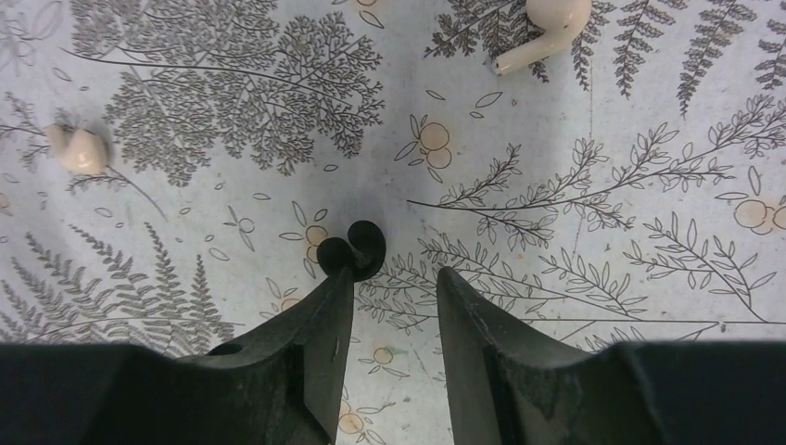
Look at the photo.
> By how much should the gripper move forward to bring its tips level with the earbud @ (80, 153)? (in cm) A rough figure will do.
4
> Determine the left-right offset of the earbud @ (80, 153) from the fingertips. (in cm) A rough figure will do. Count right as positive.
-13
